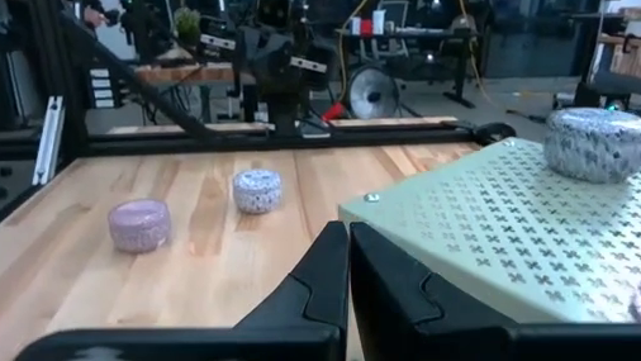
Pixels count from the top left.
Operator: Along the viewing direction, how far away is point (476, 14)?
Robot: ~4.75 m
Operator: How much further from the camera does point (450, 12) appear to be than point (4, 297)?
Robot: ~4.28 m
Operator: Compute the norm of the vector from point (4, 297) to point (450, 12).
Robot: ~5.06 m
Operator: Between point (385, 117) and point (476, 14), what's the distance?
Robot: ~2.19 m
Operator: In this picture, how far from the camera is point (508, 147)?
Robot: ~0.34 m
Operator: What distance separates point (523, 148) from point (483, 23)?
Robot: ~5.09 m
